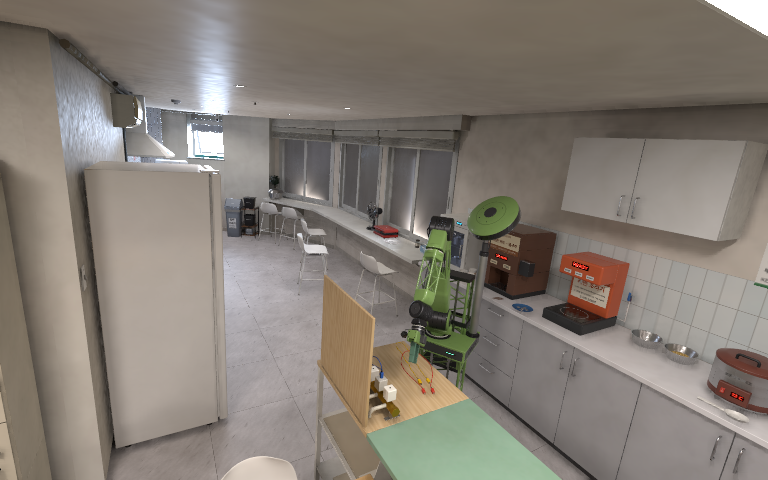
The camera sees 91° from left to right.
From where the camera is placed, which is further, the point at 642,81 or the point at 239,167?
the point at 239,167

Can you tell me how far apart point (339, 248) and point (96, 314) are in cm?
486.8

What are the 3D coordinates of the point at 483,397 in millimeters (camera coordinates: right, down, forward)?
(820, 1298, 3112)

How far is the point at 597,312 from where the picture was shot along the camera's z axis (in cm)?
259.5

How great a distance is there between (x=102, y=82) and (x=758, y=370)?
14.772 ft

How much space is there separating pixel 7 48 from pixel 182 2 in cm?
99.7

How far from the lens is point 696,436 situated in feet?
6.027

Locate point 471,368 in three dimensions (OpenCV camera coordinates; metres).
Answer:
(0.746, 1.095, 3.218)

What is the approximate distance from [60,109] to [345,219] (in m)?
4.375

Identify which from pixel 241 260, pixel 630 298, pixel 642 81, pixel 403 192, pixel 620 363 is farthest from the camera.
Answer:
pixel 241 260

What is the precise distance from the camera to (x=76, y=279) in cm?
180.3

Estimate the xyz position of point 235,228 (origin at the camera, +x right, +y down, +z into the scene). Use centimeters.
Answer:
(-289.4, -22.4, 735.7)

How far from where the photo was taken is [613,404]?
85.84 inches

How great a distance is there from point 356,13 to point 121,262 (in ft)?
6.085

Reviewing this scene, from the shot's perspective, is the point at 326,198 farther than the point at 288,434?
Yes

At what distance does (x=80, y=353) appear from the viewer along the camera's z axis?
1886mm

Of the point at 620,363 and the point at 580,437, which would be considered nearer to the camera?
the point at 620,363

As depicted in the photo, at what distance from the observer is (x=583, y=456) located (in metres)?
2.362

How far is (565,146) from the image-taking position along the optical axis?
9.631 feet

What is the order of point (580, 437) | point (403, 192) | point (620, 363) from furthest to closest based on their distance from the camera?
1. point (403, 192)
2. point (580, 437)
3. point (620, 363)

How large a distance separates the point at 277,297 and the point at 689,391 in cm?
405.2

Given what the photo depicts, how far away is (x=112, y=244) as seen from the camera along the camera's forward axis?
6.675 feet

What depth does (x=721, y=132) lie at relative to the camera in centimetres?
211.1
